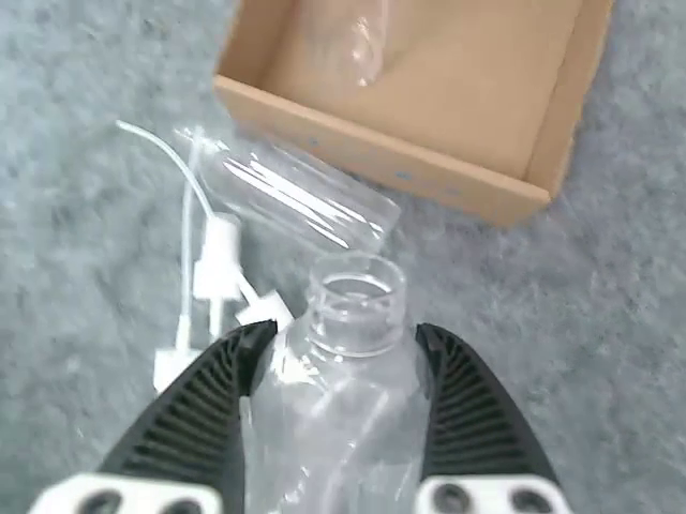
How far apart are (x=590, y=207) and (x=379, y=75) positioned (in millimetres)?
140

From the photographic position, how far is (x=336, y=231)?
10.31 inches

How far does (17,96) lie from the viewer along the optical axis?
27.9 cm

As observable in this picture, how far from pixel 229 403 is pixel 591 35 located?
25.0cm

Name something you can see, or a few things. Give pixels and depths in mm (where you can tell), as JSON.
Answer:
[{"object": "clear bottle", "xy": [348, 364]}, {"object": "cardboard box", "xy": [375, 161], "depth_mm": 237}]

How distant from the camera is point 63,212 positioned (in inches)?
10.36

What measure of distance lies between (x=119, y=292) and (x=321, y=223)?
11.2cm

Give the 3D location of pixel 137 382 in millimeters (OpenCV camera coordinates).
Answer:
(-108, 63, 244)

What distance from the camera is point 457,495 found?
7.7 cm

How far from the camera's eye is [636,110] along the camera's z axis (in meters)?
0.280

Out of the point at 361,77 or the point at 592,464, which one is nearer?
the point at 592,464

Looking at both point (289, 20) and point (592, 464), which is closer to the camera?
point (592, 464)

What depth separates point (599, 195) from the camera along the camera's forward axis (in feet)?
0.885

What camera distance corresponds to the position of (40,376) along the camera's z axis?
0.800 feet

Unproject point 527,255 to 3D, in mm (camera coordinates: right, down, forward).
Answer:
(95, -1, 262)

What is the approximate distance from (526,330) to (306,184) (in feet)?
0.464

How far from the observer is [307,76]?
0.282 meters

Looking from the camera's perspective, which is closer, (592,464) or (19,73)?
(592,464)
